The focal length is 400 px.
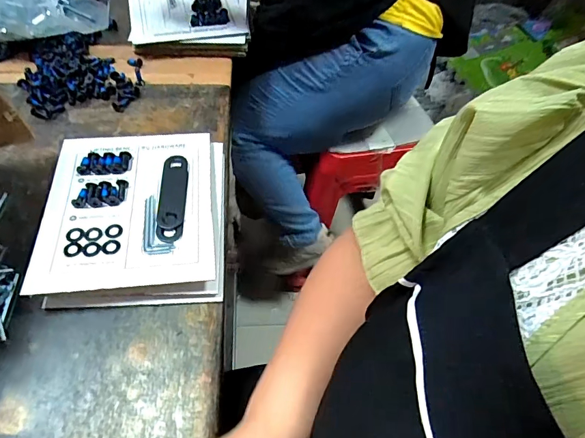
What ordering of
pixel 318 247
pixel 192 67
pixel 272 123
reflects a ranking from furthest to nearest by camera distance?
pixel 318 247
pixel 272 123
pixel 192 67

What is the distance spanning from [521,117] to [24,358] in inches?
18.41

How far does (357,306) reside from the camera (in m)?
0.321

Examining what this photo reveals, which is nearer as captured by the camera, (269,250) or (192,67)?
(192,67)

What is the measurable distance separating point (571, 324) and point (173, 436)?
33.4 cm

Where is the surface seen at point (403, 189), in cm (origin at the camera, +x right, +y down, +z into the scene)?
(7.2, -1.9, 26.4)

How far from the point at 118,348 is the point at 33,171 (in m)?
0.288

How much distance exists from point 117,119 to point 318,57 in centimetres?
36.9

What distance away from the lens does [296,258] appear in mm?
1050

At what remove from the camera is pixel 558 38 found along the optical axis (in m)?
1.684

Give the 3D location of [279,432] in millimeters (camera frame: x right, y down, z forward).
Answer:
(-9, 144, 261)

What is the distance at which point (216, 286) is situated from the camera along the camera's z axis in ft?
1.410

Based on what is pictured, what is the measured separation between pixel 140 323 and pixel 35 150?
0.315 m

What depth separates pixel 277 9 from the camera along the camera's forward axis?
2.549ft

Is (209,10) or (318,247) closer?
(209,10)

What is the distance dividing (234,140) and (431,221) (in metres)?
0.659

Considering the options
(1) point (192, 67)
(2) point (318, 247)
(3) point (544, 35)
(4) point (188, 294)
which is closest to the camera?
(4) point (188, 294)

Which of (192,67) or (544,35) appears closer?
(192,67)

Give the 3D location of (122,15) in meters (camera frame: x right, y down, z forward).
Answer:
(-0.325, -0.386, 0.785)

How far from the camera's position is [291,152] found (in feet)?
2.945

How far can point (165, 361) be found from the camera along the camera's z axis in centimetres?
39.8

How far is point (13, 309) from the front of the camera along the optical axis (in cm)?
42.3

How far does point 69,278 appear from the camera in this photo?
407 millimetres
